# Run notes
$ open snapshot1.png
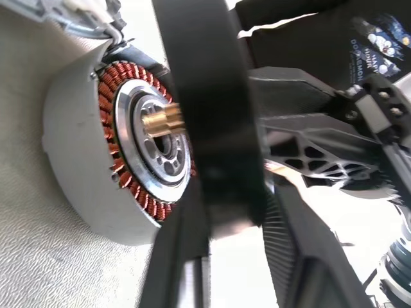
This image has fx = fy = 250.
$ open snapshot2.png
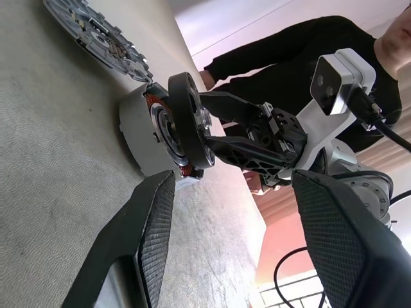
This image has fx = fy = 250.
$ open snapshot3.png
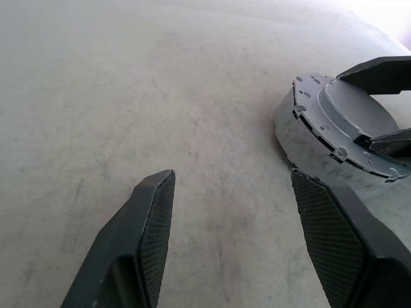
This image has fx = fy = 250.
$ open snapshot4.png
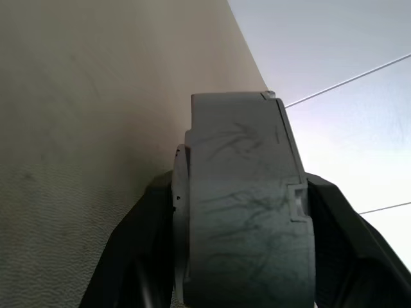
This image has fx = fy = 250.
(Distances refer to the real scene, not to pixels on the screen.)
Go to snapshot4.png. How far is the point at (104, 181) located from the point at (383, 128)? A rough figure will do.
It comes to 801 mm.

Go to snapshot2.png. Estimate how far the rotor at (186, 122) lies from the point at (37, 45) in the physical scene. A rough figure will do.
approx 112 mm

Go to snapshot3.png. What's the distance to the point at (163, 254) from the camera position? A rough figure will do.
Close to 88 mm.

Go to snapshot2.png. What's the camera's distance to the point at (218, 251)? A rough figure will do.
About 312 mm from the camera.

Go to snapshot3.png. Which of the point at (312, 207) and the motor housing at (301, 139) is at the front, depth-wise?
Looks like the point at (312, 207).

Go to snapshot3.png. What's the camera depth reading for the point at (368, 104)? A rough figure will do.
Maybe 178 mm.

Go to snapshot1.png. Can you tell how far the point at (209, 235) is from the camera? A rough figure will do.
I'd say 66 mm.

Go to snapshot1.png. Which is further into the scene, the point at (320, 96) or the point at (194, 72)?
That would be the point at (320, 96).

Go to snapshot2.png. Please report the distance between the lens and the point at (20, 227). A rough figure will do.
Maybe 106 mm.

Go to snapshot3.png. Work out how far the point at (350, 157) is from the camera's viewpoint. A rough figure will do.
Close to 139 mm.

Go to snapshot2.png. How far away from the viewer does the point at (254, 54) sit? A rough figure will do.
Around 876 mm.

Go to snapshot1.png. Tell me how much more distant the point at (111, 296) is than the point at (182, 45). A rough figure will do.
Roughly 66 mm.

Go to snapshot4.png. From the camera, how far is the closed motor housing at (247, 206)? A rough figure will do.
It's roughly 67 mm from the lens.

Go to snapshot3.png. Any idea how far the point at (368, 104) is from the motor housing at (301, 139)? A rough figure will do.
I get 68 mm.

